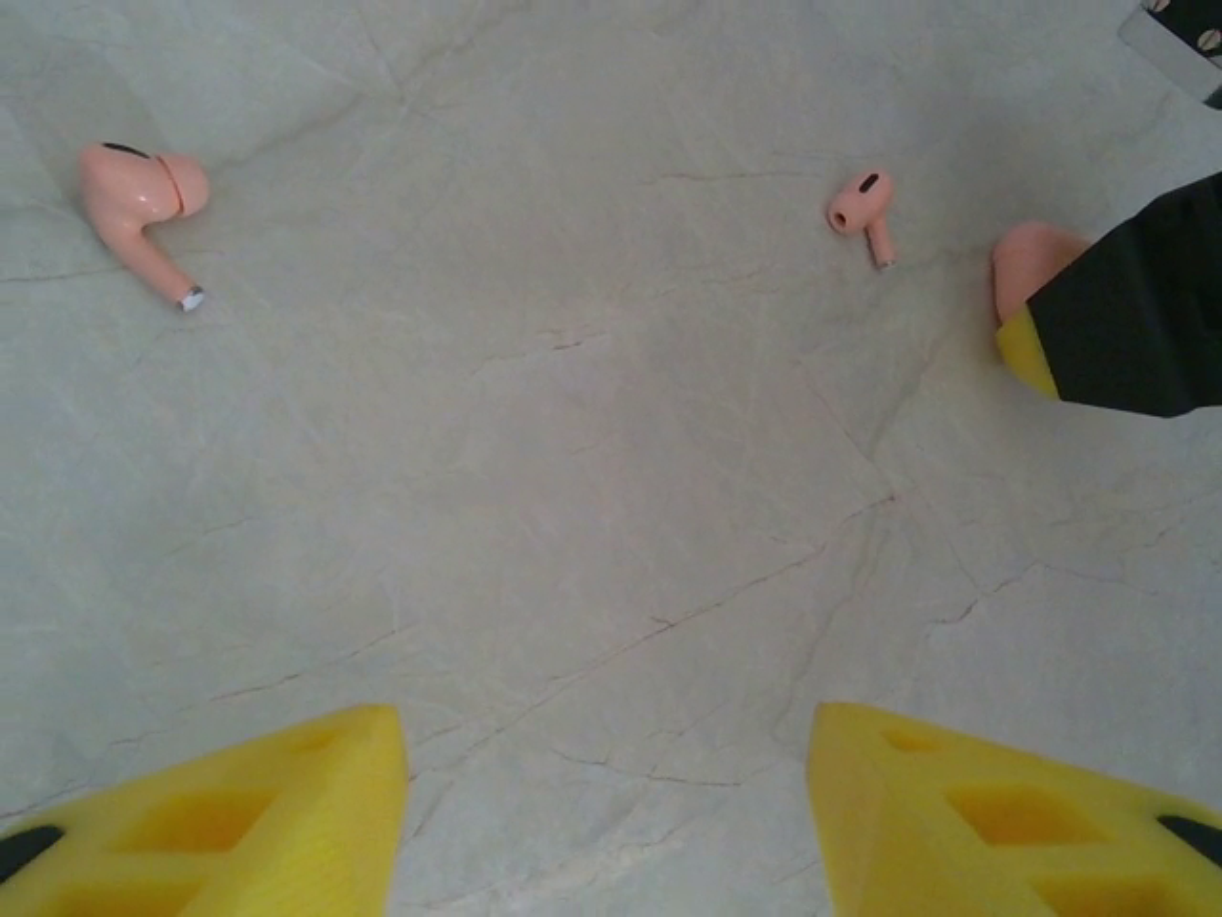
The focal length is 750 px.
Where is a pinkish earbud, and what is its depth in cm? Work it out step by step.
Location: (860, 209)
Opposite edges: (830, 222), (885, 219)
Apparent size = sqrt((885 - 830)^2 + (222 - 219)^2) = 55 px
True size ≈ 1.9 cm
Distance from the camera = focal length * true size / apparent size = 750 * 1.9 / 55 = 25.9 cm
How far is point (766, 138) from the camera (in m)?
0.238
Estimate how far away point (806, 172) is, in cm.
24.5
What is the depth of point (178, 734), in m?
0.147
